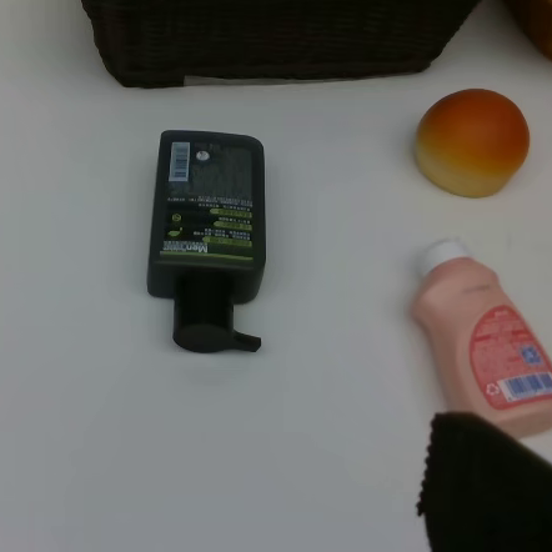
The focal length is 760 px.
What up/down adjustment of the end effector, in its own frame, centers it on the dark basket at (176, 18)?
Up by 0.028 m.
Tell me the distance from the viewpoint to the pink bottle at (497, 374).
0.376 m.
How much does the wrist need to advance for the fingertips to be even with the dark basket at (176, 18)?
0.389 m.
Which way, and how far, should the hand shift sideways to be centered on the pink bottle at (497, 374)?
Right by 0.159 m.
